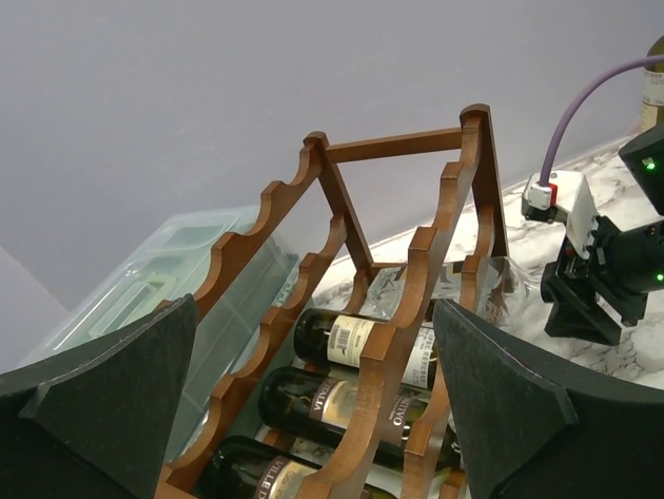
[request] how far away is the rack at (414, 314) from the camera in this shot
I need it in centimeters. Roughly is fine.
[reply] About 27 centimeters from the camera.
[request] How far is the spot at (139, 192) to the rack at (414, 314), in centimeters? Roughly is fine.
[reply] It's about 54 centimeters.
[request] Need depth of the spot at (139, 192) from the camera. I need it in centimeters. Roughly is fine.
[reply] Estimated at 65 centimeters.
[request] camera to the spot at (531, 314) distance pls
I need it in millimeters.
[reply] About 528 millimeters from the camera.
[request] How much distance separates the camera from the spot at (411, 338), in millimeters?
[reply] The camera is 264 millimeters from the spot at (411, 338).
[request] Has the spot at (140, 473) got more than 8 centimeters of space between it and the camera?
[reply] yep
